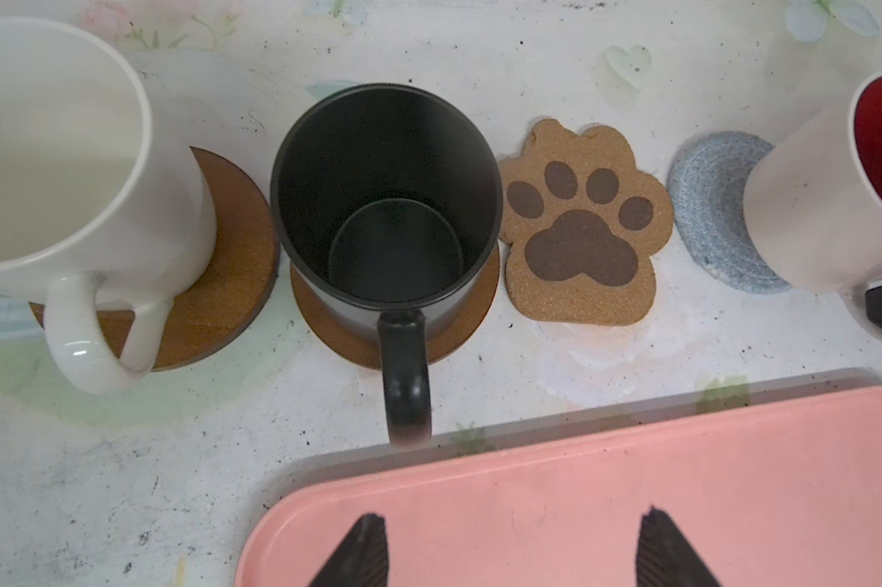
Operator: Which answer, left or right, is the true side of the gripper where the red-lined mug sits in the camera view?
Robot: Right.
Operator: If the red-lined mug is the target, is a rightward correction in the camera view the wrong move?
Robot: No.
